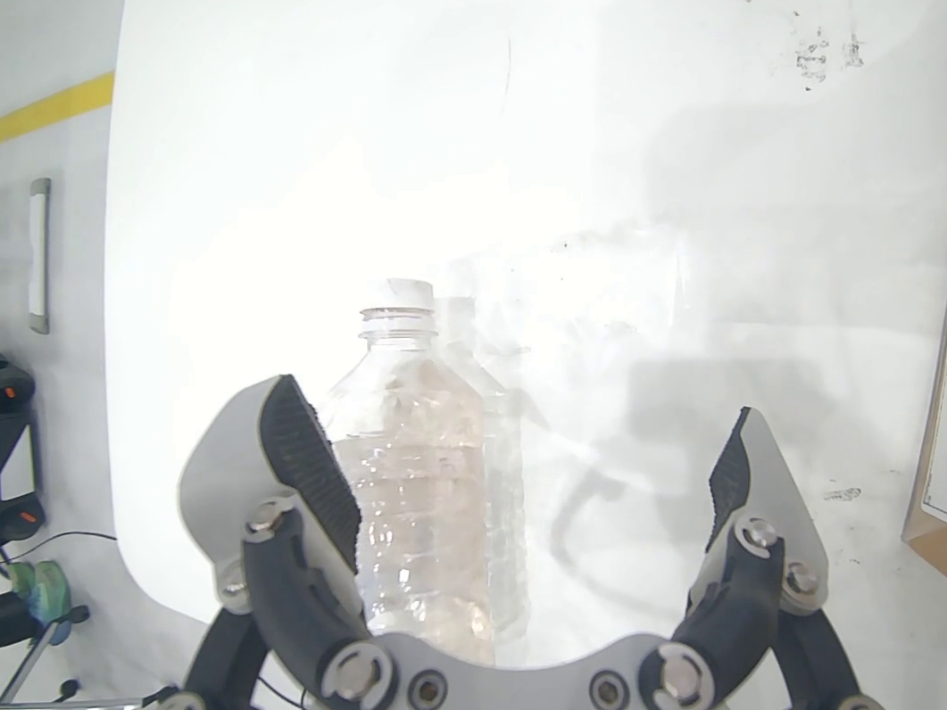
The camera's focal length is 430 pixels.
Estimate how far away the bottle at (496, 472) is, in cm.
20.8
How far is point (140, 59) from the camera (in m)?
0.244
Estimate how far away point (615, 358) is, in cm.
18.2
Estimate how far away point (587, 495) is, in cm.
19.2
